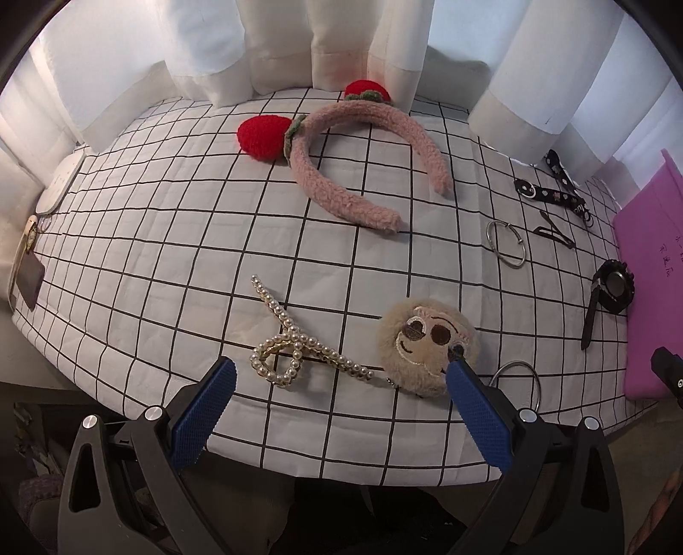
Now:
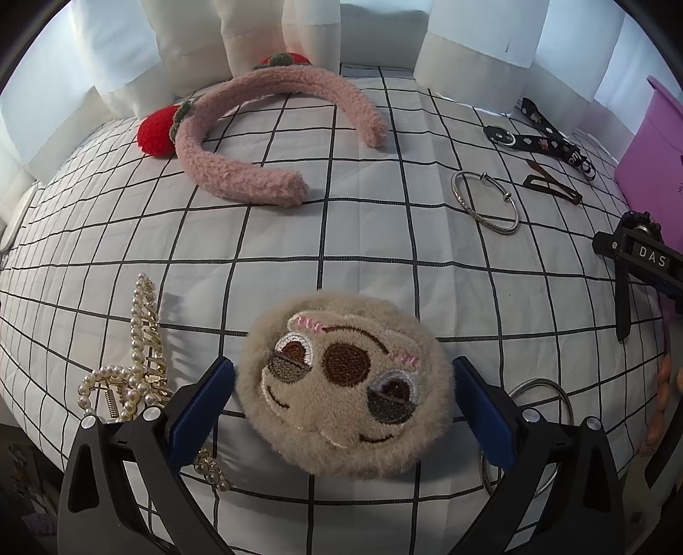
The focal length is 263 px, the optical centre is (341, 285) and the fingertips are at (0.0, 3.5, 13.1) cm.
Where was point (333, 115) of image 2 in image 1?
[410, 156]
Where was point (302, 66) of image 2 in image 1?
[389, 107]
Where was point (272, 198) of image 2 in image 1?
[381, 229]
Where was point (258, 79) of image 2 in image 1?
[352, 109]
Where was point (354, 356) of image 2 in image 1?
[444, 332]
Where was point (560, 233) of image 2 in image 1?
[552, 270]
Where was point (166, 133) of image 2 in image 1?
[278, 146]
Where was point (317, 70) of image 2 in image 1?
[402, 114]
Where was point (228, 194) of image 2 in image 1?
[344, 216]
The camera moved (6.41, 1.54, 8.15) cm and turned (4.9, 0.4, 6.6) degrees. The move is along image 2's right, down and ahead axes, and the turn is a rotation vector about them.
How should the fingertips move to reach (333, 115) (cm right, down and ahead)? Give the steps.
In image 1: (410, 156)
Lens distortion: too large to triangulate
Estimated depth ≈ 18.5 cm
Right of the camera ≈ -0.7 cm
Down from the camera ≈ -14.1 cm
From the fingertips = (right, down, depth) - fingertips = (-0.7, -14.1, 18.5) - (0.0, 3.5, 13.1) = (-0.7, -17.6, 5.4) cm
Between the fingers? no
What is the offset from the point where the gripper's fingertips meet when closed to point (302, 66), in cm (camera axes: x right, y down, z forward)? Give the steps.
In image 1: (389, 107)
Lens distortion: too large to triangulate
Estimated depth ≈ 17.1 cm
Right of the camera ≈ -3.5 cm
Down from the camera ≈ -19.5 cm
From the fingertips = (right, down, depth) - fingertips = (-3.5, -19.5, 17.1) - (0.0, 3.5, 13.1) = (-3.5, -23.0, 4.0) cm
Between the fingers? no
